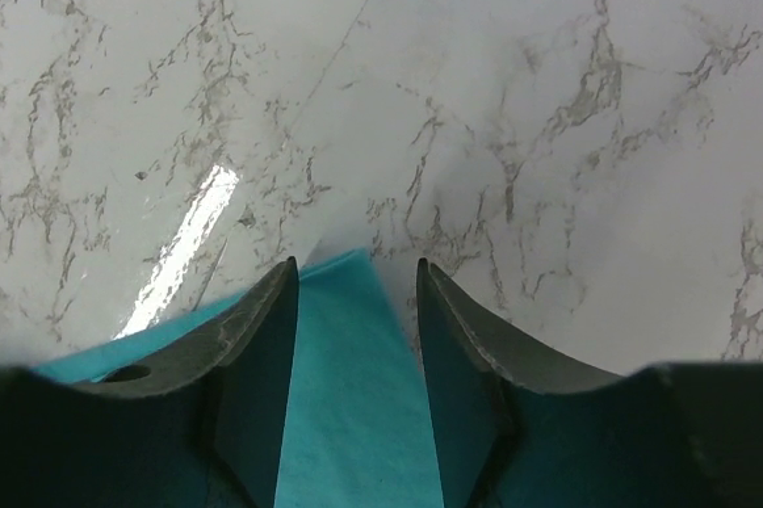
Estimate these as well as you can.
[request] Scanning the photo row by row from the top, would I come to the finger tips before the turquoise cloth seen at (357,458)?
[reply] yes
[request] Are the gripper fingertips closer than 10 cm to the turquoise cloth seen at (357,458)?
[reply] yes
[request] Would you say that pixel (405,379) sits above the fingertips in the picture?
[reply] no
